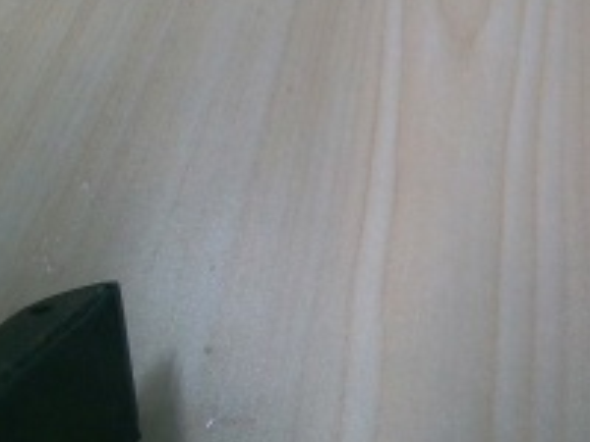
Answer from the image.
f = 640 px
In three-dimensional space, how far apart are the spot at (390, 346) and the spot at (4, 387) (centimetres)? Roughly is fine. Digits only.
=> 6
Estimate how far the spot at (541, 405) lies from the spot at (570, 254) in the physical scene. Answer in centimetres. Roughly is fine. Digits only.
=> 3
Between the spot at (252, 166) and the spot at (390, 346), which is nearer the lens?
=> spot at (390, 346)
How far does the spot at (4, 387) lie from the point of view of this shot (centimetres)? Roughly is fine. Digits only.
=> 7
